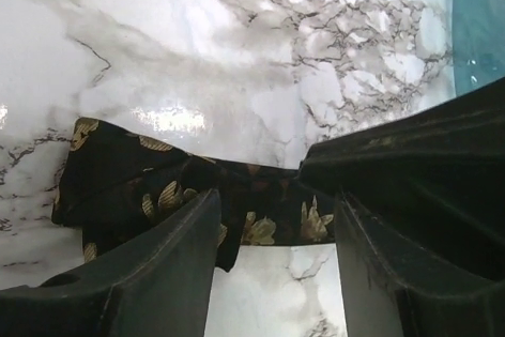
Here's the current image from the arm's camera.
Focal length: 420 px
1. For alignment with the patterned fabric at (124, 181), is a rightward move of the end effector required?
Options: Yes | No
No
